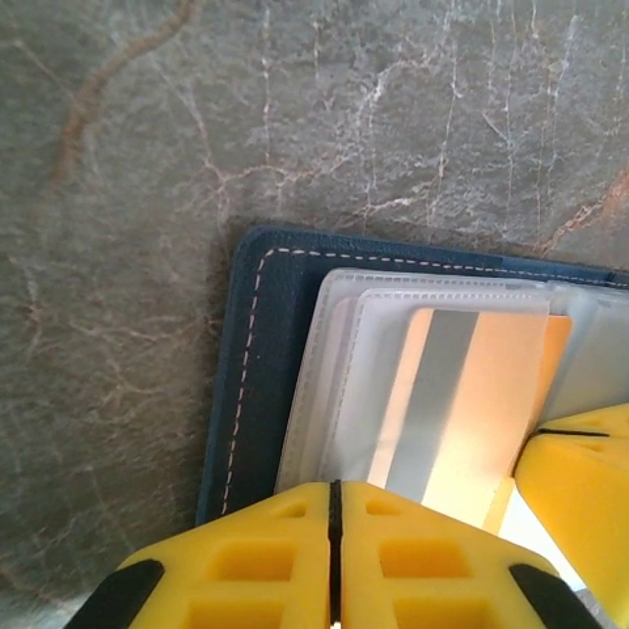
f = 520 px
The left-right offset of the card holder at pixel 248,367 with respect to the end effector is 14 mm left.
